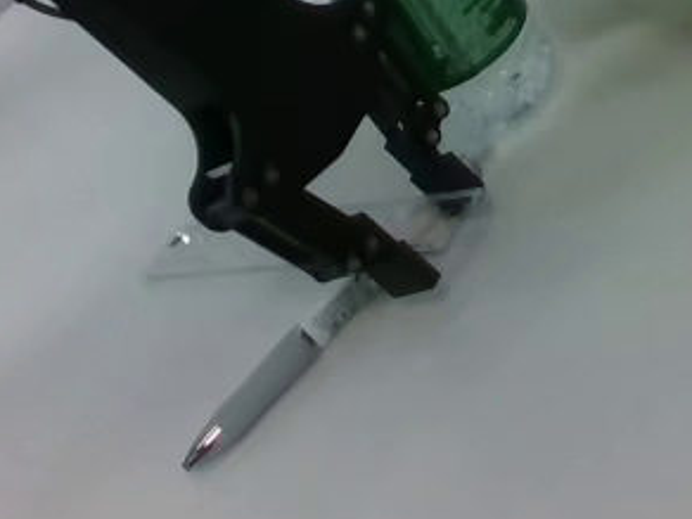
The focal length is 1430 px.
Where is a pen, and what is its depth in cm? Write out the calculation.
Pixel: (299, 349)
Edges: (186, 467), (367, 280)
Span in pixels = √((367 - 186)² + (467 - 280)²) = 260 px
Actual span ≈ 8.2 cm
Depth = focal length × actual span / span in pixels = 1430 × 8.2 / 260 = 45.1 cm
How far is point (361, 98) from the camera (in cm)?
44.1
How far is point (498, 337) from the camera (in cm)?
43.9
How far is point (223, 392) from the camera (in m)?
0.486
